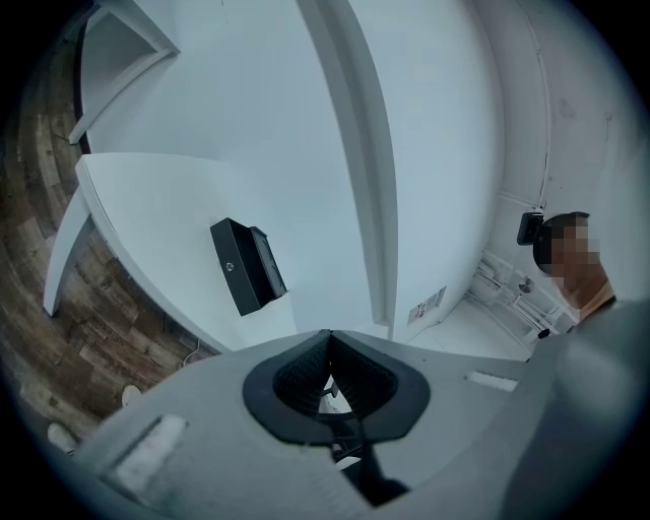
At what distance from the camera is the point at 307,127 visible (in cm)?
54.8

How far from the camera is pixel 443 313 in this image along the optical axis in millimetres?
1749

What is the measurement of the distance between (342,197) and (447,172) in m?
0.679

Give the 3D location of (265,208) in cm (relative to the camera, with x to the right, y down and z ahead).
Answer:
(-27.9, -23.2, 66.3)

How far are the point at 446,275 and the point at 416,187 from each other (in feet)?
3.414

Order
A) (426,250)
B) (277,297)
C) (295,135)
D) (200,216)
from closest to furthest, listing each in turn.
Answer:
(200,216)
(277,297)
(295,135)
(426,250)

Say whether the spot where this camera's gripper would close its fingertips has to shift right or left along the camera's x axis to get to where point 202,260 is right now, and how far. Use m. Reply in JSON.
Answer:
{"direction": "left", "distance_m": 0.265}

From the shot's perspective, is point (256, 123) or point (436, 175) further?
point (436, 175)

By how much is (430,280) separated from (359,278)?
0.670 meters

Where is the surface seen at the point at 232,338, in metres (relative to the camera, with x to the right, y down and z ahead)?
(-0.187, 0.160, 0.258)

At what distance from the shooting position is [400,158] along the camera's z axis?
58.6cm

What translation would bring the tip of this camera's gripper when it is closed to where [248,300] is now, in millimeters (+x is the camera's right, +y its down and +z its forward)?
(-184, 41, 210)

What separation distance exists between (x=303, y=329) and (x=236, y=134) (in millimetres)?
1263

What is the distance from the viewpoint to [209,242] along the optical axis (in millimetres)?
317

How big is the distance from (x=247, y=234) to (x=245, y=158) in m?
0.364

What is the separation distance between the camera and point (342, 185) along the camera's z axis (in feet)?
2.383

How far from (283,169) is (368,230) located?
570 mm

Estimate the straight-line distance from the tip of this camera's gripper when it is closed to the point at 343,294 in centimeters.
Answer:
100.0

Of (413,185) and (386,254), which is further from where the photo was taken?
(386,254)

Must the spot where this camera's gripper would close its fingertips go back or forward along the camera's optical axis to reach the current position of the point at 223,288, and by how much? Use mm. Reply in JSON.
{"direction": "forward", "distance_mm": 200}

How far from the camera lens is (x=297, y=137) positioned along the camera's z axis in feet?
1.833

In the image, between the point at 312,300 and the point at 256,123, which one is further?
the point at 312,300

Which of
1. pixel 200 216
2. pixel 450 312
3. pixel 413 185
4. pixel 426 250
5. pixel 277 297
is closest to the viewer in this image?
pixel 200 216

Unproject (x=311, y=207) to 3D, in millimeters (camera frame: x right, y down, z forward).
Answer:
(-72, -252, 731)

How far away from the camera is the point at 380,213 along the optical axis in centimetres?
86.1

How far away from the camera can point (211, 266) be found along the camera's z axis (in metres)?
0.294

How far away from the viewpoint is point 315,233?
0.800 metres
